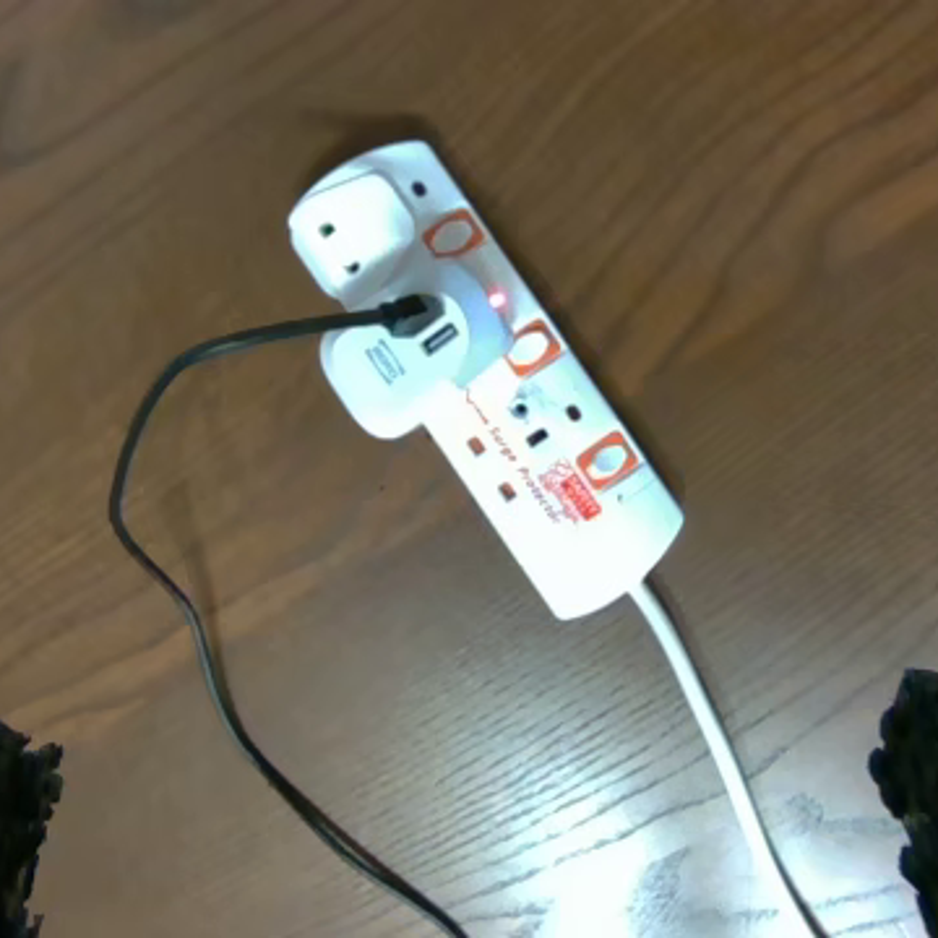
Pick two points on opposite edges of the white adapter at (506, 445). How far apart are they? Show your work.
Real size ≈ 20.6 cm
Edge pixels: (322, 181), (614, 600)
Size in the image = √((614 − 322)² + (600 − 181)²) = 511 px
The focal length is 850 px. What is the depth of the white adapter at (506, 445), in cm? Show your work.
Depth = focal length × real size ÷ size in the image = 850 × 20.6 ÷ 511 = 34.3 cm
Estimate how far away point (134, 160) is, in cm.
38.8
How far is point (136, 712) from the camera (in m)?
0.419
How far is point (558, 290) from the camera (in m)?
0.357
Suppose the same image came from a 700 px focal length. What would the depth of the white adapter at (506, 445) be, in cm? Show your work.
Depth = focal length × real size ÷ size in the image = 700 × 20.6 ÷ 511 = 28.2 cm
